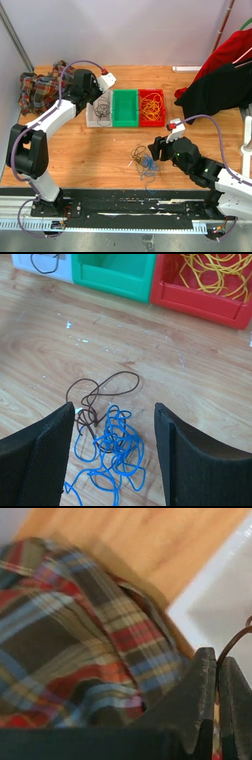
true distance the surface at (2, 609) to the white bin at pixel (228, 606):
17.4 cm
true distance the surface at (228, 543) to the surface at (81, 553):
17.5 cm
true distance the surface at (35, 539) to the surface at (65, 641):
14.4 cm
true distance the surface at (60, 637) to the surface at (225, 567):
14.1 cm
